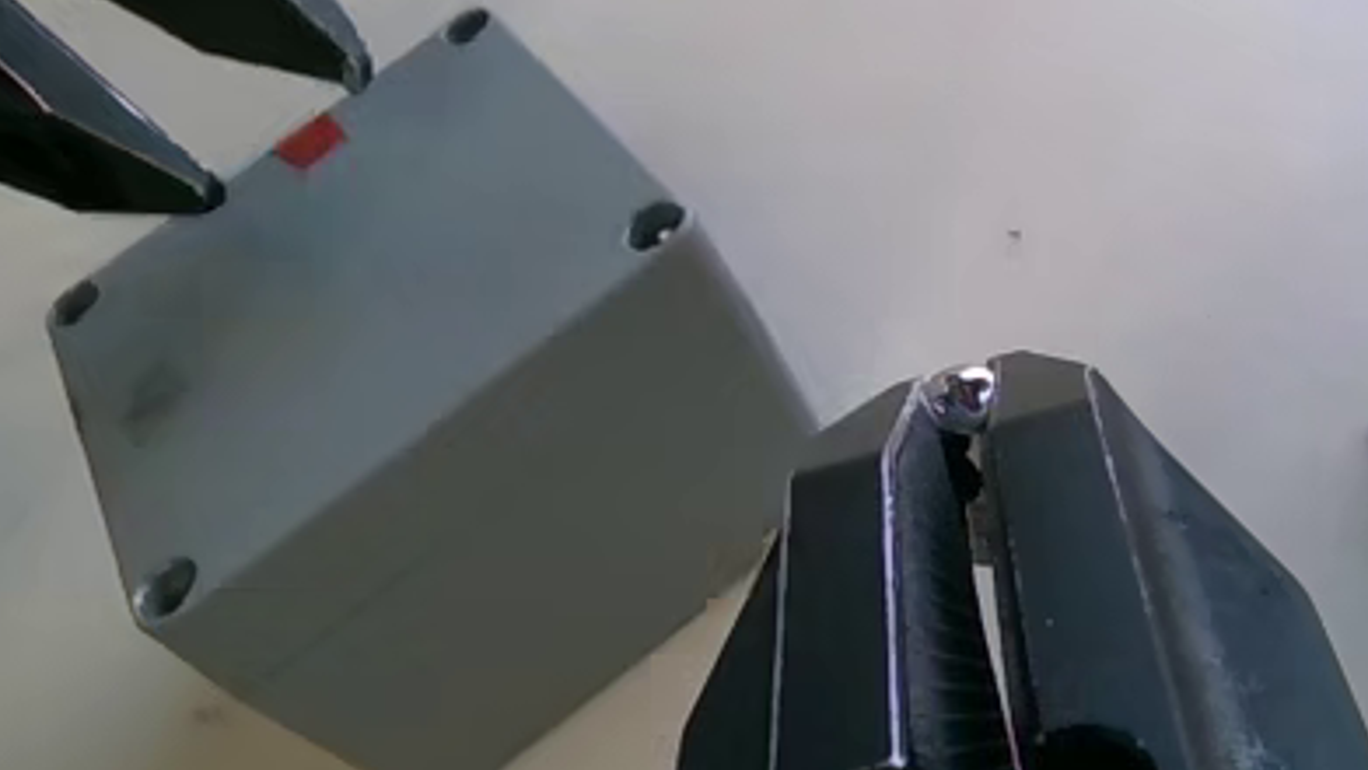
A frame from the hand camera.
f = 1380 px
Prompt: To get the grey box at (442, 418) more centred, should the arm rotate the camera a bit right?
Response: No.

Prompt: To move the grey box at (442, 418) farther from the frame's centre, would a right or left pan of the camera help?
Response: Right.

